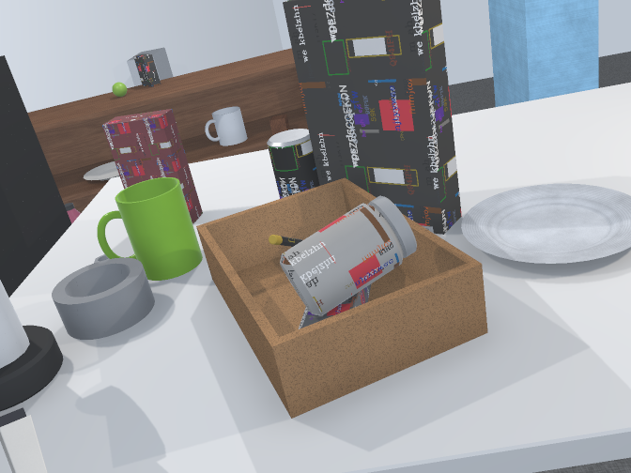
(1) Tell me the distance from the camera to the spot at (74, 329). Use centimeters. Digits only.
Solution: 71.3
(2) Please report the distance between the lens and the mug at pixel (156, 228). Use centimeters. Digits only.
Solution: 78.3
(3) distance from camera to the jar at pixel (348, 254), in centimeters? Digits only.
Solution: 54.8
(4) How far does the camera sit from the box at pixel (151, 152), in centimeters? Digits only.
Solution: 92.3
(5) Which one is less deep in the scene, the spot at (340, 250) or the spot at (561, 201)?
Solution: spot at (340, 250)
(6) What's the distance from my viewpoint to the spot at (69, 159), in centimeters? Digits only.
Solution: 189.2
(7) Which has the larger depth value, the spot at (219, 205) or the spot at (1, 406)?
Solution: spot at (219, 205)
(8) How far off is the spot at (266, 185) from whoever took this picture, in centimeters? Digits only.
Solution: 106.5
